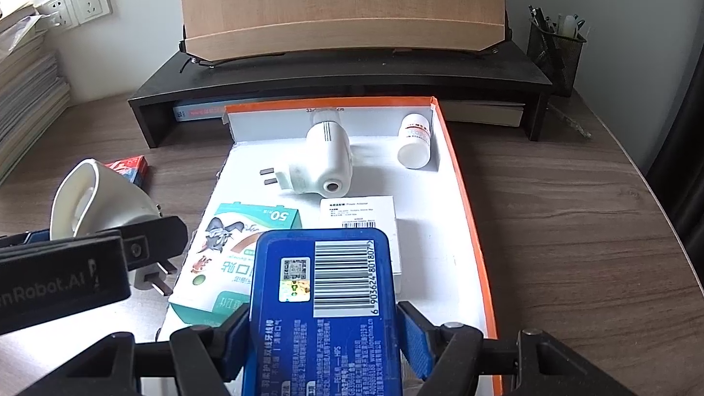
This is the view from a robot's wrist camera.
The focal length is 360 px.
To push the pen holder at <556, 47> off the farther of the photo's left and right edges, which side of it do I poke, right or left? Right
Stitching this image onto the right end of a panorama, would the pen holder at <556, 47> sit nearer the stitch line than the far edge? No
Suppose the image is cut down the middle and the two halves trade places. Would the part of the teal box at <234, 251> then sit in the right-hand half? Yes
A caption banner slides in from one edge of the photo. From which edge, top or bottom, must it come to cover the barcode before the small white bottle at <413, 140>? Bottom
